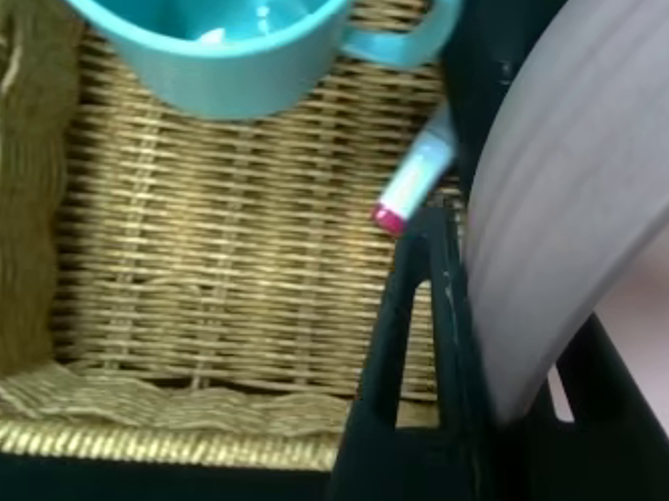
(1) What depth does the camera see the surface at (313,149) at?
Solution: From the viewpoint of this photo, the surface at (313,149) is 0.238 m away.
(2) What depth does the camera see the surface at (204,274) at?
Solution: From the viewpoint of this photo, the surface at (204,274) is 0.232 m away.
(3) What depth does the camera see the surface at (214,135) at?
Solution: From the viewpoint of this photo, the surface at (214,135) is 0.235 m away.
(4) What depth does the camera see the surface at (63,218) at?
Solution: From the viewpoint of this photo, the surface at (63,218) is 0.234 m away.
(5) What depth does the camera see the surface at (188,200) at?
Solution: From the viewpoint of this photo, the surface at (188,200) is 0.233 m away.
(6) What depth does the camera see the surface at (27,170) at?
Solution: From the viewpoint of this photo, the surface at (27,170) is 0.203 m away.
(7) what is distance between the surface at (299,212) and the surface at (188,200)
Solution: The actual distance between the surface at (299,212) and the surface at (188,200) is close to 0.038 m.
(8) Estimate the distance between the camera and the surface at (299,212).
Solution: Relative to the camera, the surface at (299,212) sits at a depth of 0.235 m.
